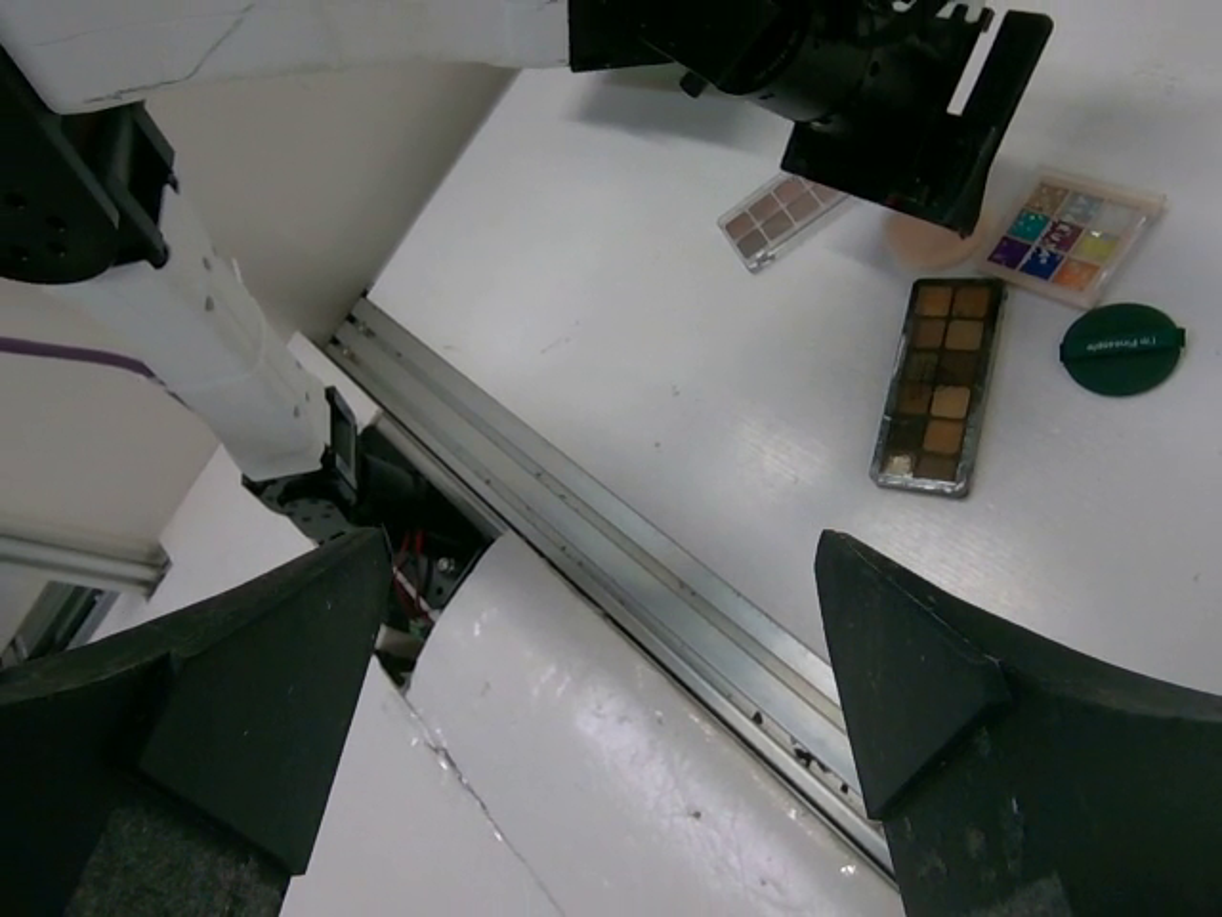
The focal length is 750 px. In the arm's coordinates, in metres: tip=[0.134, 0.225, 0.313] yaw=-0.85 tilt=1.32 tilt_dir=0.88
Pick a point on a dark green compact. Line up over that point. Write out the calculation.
Dark green compact: at (1121, 348)
Spot straight below the gripper: (922, 689)
Offset right in the picture ≈ 0.124 m
Offset up in the picture ≈ 0.159 m
Picture right, in the arm's axes = (cos(yaw), sin(yaw)) = (cos(-0.85), sin(-0.85)) = (0.660, -0.751)
Picture up, in the arm's axes = (-sin(yaw), cos(yaw)) = (0.751, 0.660)
Move = offset right × picture right + offset up × picture up = 0.124 × (0.660, -0.751) + 0.159 × (0.751, 0.660) = (0.201, 0.012) m
New position = tip + move = (0.134, 0.225) + (0.201, 0.012) = (0.335, 0.237) m
Length of the move = √(0.201² + 0.012²) = 0.201 m
Lined up already (within 0.02 m)? 0.201 ≥ 0.02, so no
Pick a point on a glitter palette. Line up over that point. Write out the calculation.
Glitter palette: at (1072, 234)
Spot straight below the gripper: (922, 689)
Offset right in the picture ≈ 0.116 m
Offset up in the picture ≈ 0.237 m
Picture right, in the arm's axes = (cos(yaw), sin(yaw)) = (cos(-0.85), sin(-0.85)) = (0.660, -0.751)
Picture up, in the arm's axes = (-sin(yaw), cos(yaw)) = (0.751, 0.660)
Move = offset right × picture right + offset up × picture up = 0.116 × (0.660, -0.751) + 0.237 × (0.751, 0.660) = (0.255, 0.069) m
New position = tip + move = (0.134, 0.225) + (0.255, 0.069) = (0.389, 0.294) m
Length of the move = √(0.255² + 0.069²) = 0.264 m
Lined up already (within 0.02 m)? 0.264 ≥ 0.02, so no
